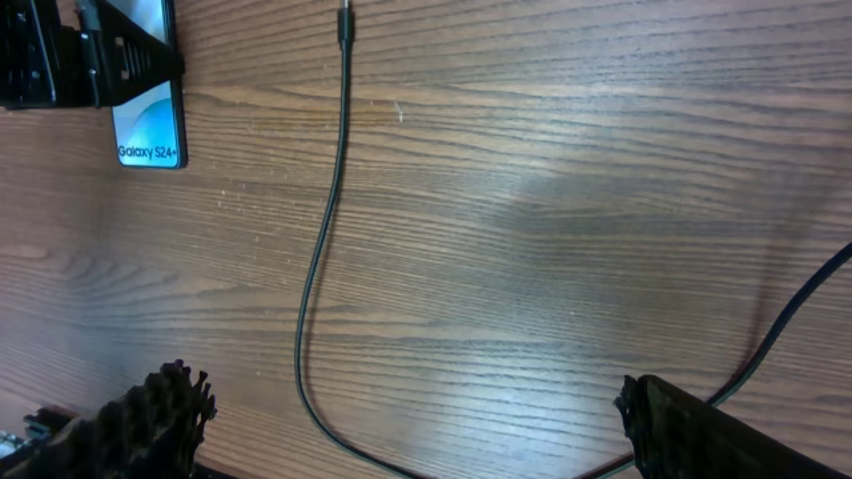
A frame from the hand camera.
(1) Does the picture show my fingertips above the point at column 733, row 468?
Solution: Yes.
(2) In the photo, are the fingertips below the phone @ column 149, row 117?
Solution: Yes.
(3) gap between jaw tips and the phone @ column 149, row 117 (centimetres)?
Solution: About 37.3 cm straight-line.
